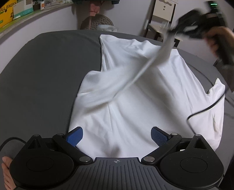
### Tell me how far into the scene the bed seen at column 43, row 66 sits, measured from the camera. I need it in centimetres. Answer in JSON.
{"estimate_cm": 28.6}

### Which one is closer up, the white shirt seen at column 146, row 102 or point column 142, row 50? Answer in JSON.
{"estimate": "white shirt seen at column 146, row 102"}

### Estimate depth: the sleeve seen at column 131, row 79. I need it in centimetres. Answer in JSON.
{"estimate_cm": 30.6}

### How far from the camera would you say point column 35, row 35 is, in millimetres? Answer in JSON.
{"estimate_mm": 464}

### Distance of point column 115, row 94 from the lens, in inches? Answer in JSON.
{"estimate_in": 10.5}

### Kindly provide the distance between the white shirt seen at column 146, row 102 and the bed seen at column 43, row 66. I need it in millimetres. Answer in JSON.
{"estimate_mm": 330}

